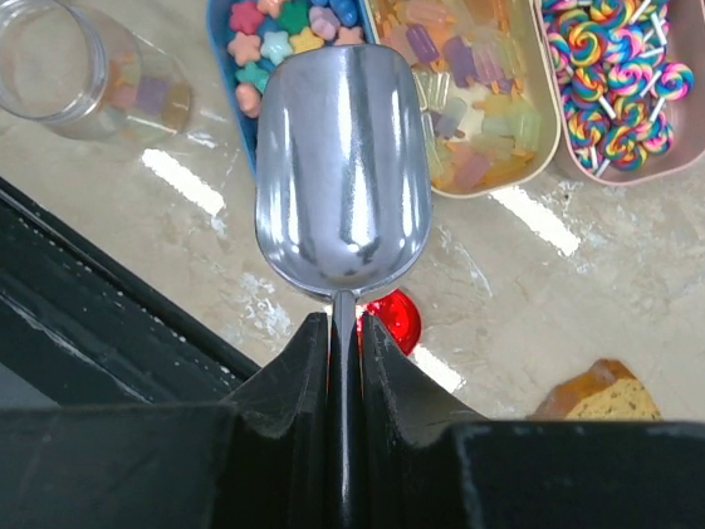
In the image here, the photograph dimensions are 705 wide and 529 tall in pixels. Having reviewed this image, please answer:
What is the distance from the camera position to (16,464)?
0.103 feet

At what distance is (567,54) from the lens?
32.2cm

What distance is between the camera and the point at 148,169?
37.5cm

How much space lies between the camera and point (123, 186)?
1.240 feet

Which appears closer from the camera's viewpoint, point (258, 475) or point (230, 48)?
point (258, 475)

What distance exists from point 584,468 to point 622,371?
15.57 inches

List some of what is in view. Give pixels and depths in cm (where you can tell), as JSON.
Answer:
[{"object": "metal scoop", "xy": [341, 186], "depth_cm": 13.5}, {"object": "glass jar", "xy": [58, 60]}, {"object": "blue tray", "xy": [284, 10], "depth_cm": 33.4}]

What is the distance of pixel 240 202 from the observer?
1.236ft

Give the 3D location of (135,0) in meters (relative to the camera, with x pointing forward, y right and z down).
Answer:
(0.355, -0.158, -0.192)

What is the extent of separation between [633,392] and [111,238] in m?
0.415

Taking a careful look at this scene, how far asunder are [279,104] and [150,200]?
274mm

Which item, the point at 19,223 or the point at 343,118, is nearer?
the point at 343,118

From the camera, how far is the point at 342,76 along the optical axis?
137 millimetres

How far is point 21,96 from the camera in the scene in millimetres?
253

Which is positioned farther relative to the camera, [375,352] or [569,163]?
[569,163]

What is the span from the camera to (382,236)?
0.135 m

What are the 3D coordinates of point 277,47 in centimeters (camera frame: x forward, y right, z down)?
(34.1, -5.2, -15.1)

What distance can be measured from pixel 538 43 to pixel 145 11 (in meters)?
0.276
